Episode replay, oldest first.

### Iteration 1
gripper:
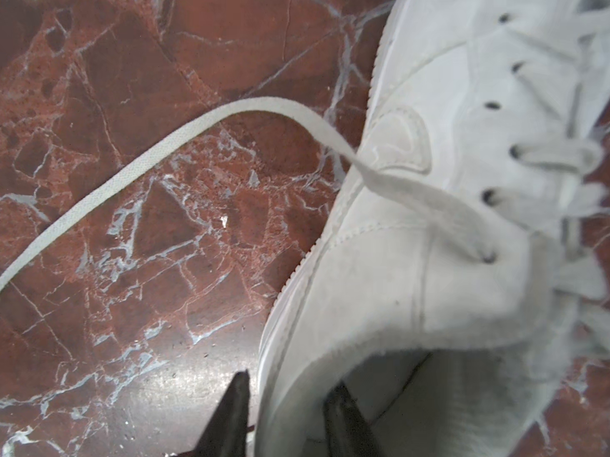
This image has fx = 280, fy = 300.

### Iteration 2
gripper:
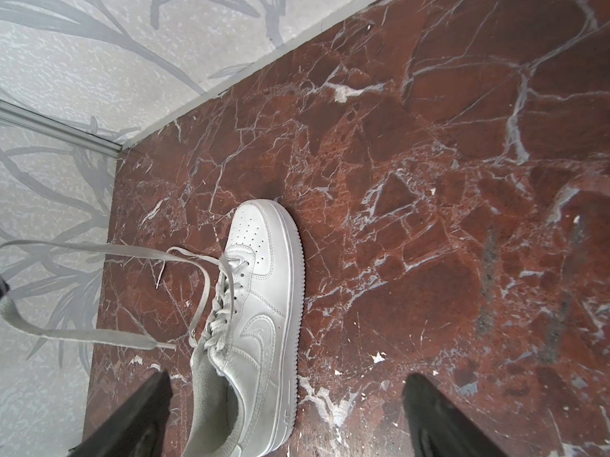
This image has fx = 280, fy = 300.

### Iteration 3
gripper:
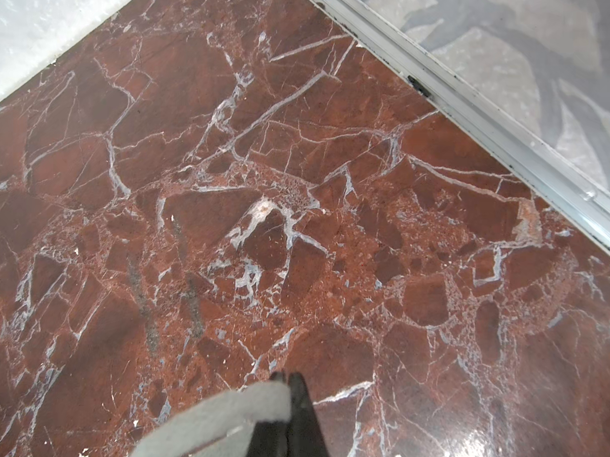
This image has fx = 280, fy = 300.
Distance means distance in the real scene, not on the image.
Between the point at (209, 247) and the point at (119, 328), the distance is 4 in.
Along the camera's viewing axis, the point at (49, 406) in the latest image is 9 in out.
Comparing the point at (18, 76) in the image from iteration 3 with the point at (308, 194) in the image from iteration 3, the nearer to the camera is the point at (308, 194) in the image from iteration 3.
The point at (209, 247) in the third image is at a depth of 10 in.
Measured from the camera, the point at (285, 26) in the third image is 12 in away.
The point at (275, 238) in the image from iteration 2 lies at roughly 13 in from the camera.
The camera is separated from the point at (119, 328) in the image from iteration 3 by 9 in.
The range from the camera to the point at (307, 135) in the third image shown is 11 in.
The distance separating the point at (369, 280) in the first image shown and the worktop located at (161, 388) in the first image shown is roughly 7 in.
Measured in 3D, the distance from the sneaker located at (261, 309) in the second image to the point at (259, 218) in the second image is 4 in.
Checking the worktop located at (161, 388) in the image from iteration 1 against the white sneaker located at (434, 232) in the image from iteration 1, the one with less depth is the white sneaker.
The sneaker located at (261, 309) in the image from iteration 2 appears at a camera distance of 12 in.
